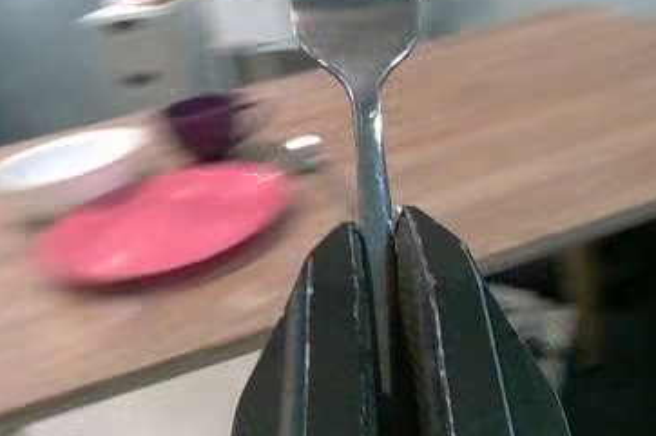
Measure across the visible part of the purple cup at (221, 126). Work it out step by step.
Actual size ~ 8.4 cm
Opposite edges: (171, 126), (250, 126)
Size in pixels = 250 - 171 = 79 px
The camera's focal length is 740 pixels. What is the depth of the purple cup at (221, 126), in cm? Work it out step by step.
Distance = focal length * actual size / size in pixels = 740 * 8.4 / 79 = 78.7 cm
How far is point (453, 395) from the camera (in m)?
0.066
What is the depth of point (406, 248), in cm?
8.9
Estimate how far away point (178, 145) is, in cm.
76.9
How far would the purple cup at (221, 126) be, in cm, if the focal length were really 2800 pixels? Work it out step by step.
Distance = focal length * actual size / size in pixels = 2800 * 8.4 / 79 = 297.7 cm
